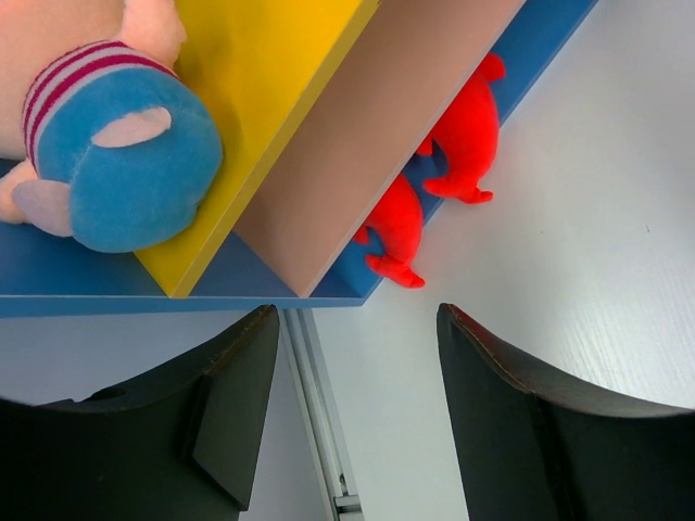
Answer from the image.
Suppose you trimmed away the right half of the picture. Would most of the red toy at (x=467, y=130) remain?
[A] no
[B] yes
[A]
Because of the red toy at (x=467, y=130), which side of the frame is the safe lane, right or left?
[A] left
[B] right
[A]
